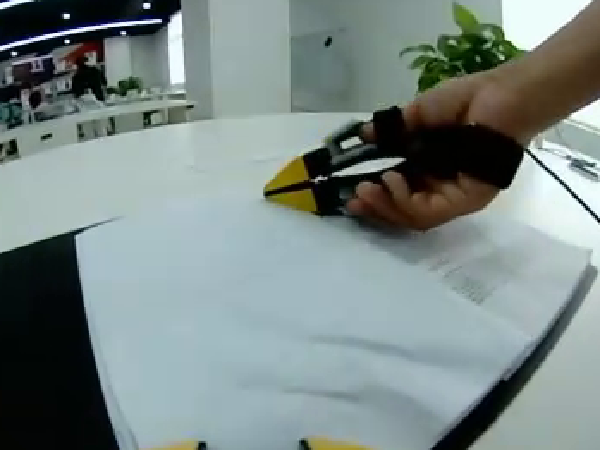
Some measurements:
The actual distance between the surface at column 379, row 428 and the surface at column 234, row 313 is close to 97 millimeters.
The distance separating the surface at column 432, row 433 and the surface at column 88, row 26 is roughly 7299 millimeters.
The Euclidean distance from the surface at column 198, row 279 to the surface at column 289, row 107 measures 3141 millimeters.
The depth of the surface at column 88, row 26 is 5066 millimeters.
Relative to the camera, the surface at column 379, row 428 sits at a depth of 120 millimeters.
From the camera, the surface at column 289, row 107 is more distant than the surface at column 432, row 433 by 3040 millimeters.
The surface at column 234, row 313 lies at roughly 184 millimeters from the camera.
The surface at column 198, row 279 and the surface at column 134, row 45 differ in depth, and the closer of them is the surface at column 198, row 279.
